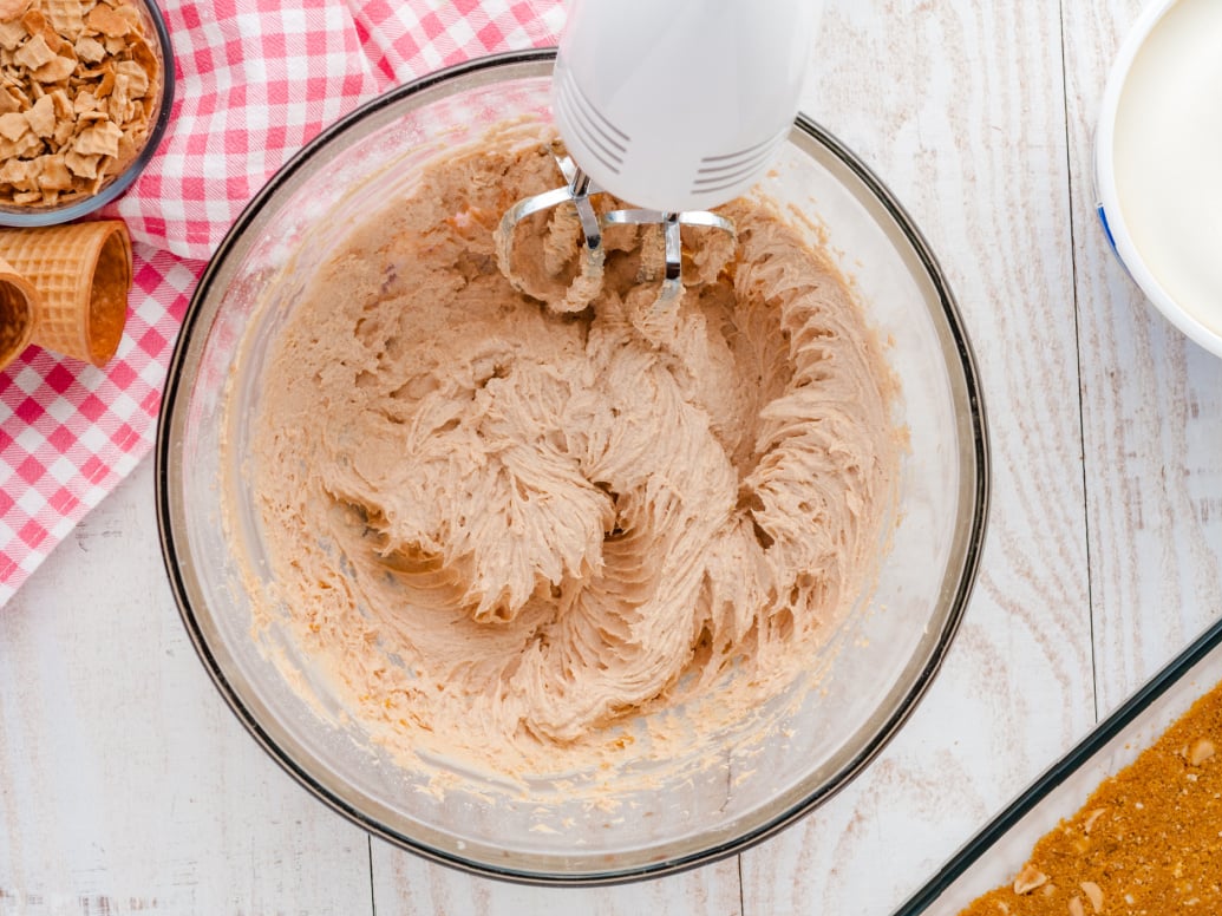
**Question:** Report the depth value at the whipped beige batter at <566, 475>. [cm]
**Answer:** 58.0 centimeters from the camera.

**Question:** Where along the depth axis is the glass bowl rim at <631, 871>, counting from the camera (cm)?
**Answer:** Looks like 55.6 centimeters.

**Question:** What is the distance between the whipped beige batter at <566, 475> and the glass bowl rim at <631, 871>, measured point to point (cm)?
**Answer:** About 12.5 centimeters apart.

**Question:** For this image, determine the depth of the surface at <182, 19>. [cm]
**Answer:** Looks like 59.2 centimeters.

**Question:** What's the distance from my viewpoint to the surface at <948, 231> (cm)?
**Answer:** The surface at <948, 231> sits about 61.7 centimeters away.

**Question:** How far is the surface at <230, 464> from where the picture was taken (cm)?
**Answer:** It's 56.3 centimeters away.

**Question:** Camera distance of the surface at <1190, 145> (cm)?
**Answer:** 58.9 centimeters from the camera.

